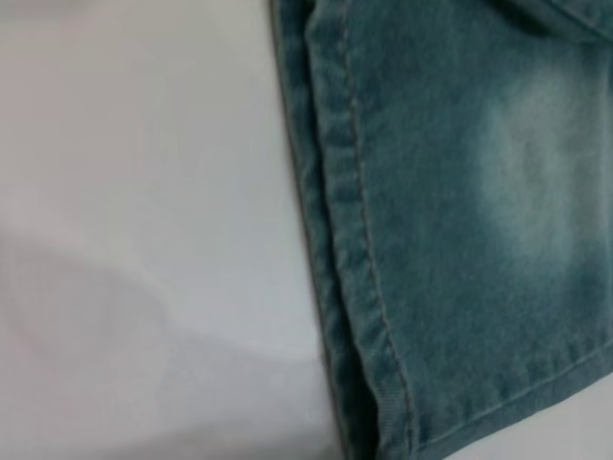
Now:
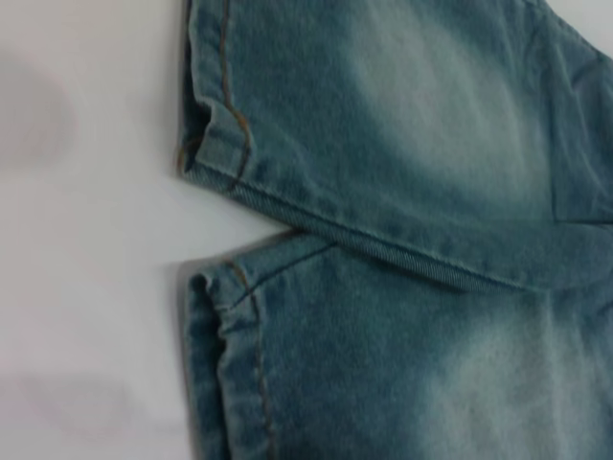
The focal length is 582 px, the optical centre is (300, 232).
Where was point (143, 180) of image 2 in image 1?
out of view
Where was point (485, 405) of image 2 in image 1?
[538, 144]
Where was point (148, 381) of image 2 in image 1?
[244, 22]
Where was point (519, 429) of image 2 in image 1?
[566, 175]
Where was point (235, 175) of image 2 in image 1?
out of view
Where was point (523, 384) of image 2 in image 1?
[574, 136]
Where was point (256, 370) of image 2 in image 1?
[340, 43]
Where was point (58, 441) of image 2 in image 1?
[167, 51]
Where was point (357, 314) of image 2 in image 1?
[434, 19]
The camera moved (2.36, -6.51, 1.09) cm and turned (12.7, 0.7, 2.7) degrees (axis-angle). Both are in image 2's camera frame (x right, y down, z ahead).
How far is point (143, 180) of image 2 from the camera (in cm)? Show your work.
Match in image 1: out of view, so can't triangulate
Depth by eye ~ 18.2 cm
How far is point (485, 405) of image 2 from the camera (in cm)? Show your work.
Match in image 1: (538, 144)
Lens distortion: small
Corrected for the turn = (538, 144) rotated by (-12.7, -0.7, -2.7) degrees = (526, 263)
Parallax in y = 263 - 405 = -142 px
Pixels from centre = 263 - 232 = 31 px
Depth = (focal length * move down - pixels from centre * move ahead) / parallax = (582 * (-6.51) - 31 * 1.09) / (-142) = (-3788.82 - 33.79) / (-142) = -3822.61 / (-142) = 26.9 cm
